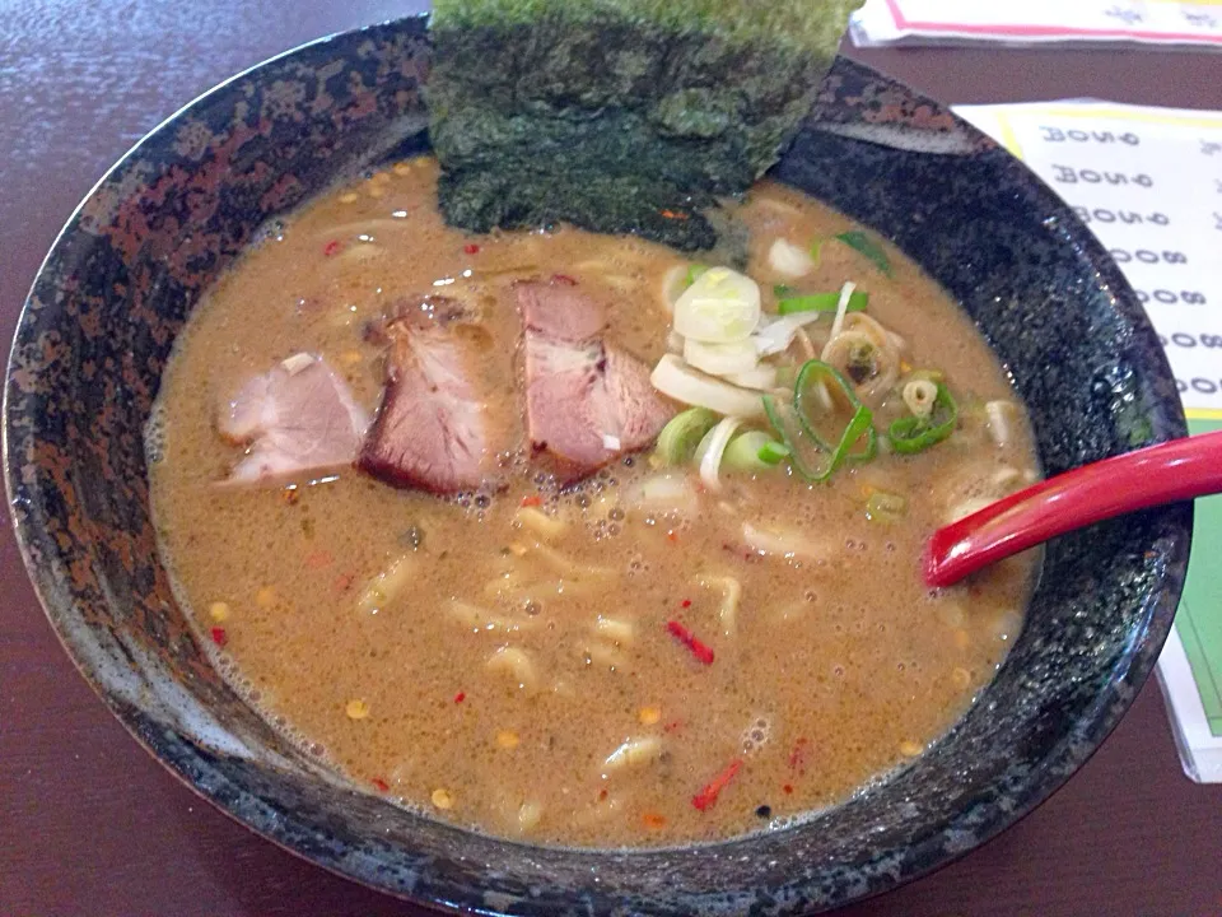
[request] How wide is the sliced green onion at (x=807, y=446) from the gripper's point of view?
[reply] 0.017 m
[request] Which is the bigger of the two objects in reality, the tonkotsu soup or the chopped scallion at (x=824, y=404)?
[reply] the tonkotsu soup
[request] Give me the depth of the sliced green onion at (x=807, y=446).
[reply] 0.246 m
